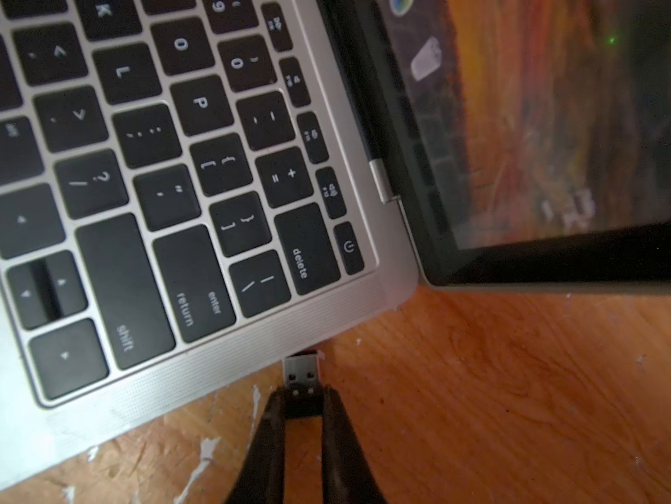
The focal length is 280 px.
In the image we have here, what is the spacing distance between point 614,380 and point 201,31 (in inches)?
8.67

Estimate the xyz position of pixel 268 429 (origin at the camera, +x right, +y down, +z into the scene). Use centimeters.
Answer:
(-1.8, 4.4, 7.4)

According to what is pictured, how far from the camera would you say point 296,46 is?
9.6cm

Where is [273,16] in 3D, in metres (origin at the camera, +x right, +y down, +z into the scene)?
(-0.022, -0.076, 0.094)

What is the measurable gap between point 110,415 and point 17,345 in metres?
0.030

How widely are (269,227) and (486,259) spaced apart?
6.5cm

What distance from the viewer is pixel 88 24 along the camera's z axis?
2.98 inches

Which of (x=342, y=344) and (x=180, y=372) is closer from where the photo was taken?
(x=180, y=372)

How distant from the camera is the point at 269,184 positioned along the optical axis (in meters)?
0.091

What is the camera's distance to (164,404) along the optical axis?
0.079 metres

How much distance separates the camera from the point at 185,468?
0.285ft

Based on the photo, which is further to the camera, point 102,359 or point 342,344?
point 342,344

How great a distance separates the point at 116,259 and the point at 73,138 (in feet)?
0.115

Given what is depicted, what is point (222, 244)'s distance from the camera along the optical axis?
0.086 metres

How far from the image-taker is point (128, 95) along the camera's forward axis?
0.258 feet

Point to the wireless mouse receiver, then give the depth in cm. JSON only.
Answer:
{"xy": [301, 371], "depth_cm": 9.5}

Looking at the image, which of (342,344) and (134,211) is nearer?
(134,211)

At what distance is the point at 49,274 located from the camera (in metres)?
0.070
